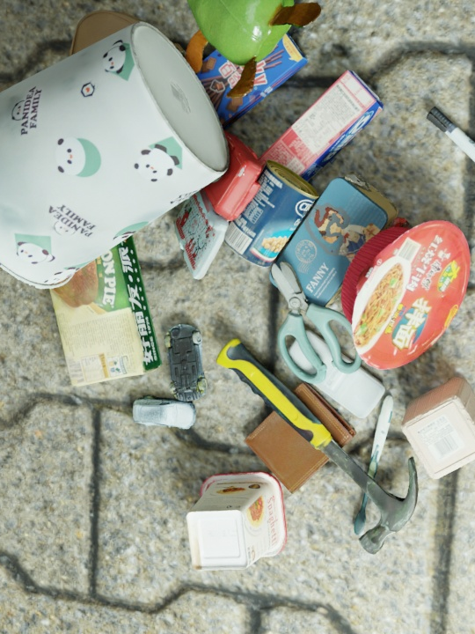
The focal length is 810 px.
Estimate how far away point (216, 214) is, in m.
0.979
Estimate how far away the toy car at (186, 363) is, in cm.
110.0
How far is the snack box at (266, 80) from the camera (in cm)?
105.0
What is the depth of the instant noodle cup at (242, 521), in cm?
105.4
